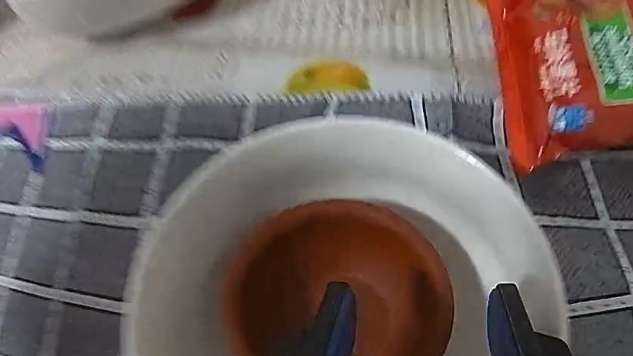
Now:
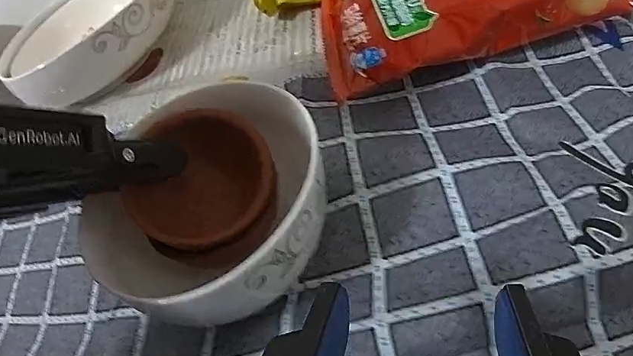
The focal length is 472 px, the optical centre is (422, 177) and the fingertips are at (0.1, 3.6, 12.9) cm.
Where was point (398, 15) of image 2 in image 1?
[616, 69]
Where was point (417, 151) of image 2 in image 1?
[606, 262]
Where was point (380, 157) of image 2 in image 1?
[565, 262]
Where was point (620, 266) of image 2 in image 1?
out of view
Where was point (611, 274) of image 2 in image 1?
out of view
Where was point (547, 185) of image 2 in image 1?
out of view
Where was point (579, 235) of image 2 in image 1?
out of view
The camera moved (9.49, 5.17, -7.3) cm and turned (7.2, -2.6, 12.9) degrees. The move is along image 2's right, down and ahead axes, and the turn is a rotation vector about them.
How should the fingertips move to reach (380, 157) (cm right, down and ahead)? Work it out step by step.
Same point in image 1: (565, 262)
Lens distortion: small
Corrected for the turn = (565, 262) rotated by (-7.2, 2.6, -12.9) degrees = (616, 288)
Shift in x = 616 - 380 = 236 px
Pixels from centre = 616 - 422 = 194 px
Depth = (focal length * move right - pixels from centre * move ahead) / shift = (472 * 9.49 - 194 * (-7.3)) / 236 = (4479.28 - (-1416.2)) / 236 = 5895.48 / 236 = 25.0 cm
Right of the camera = (x - centre x) * depth / focal length = (380 - 422) * 25.0 / 472 = -2.2 cm
Down from the camera = (y - centre y) * depth / focal length = (157 - 177) * 25.0 / 472 = -1.1 cm
From the fingertips = (right, down, depth) - fingertips = (-2.2, -1.1, 25.0) - (0.1, 3.6, 12.9) = (-2.3, -4.7, 12.1) cm
Between the fingers? no
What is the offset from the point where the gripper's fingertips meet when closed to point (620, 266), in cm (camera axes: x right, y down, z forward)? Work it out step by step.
Same point in image 1: out of view, so can't triangulate
Depth by eye ≈ 18.0 cm
Right of the camera ≈ 8.2 cm
Down from the camera ≈ 3.7 cm
From the fingertips = (right, down, depth) - fingertips = (8.2, 3.7, 18.0) - (0.1, 3.6, 12.9) = (8.1, 0.1, 5.1) cm
Between the fingers? no
